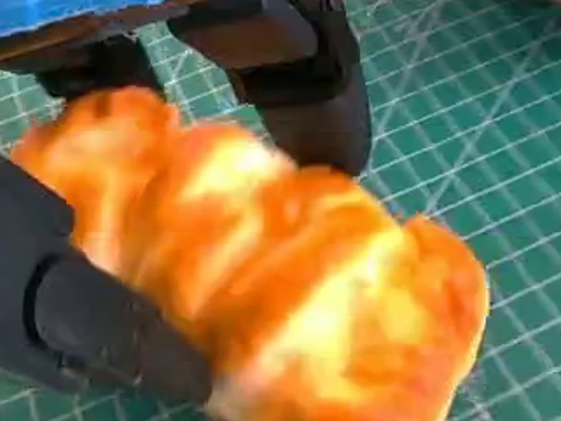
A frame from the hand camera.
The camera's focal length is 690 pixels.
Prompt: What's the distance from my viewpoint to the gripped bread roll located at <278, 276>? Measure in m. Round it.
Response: The gripped bread roll located at <278, 276> appears at a camera distance of 0.13 meters.

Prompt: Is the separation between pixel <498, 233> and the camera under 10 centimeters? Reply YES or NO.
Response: NO

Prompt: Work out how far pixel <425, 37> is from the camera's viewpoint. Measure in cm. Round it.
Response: Pixel <425, 37> sits 21 centimeters from the camera.

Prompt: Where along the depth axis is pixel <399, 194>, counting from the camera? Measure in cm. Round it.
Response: In this image, the depth of pixel <399, 194> is roughly 19 centimeters.

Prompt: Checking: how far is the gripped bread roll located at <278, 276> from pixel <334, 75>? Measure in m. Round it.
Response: The estimated distance from pixel <334, 75> to the gripped bread roll located at <278, 276> is 0.04 meters.

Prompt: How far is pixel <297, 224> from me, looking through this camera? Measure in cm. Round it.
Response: In this image, the depth of pixel <297, 224> is roughly 14 centimeters.

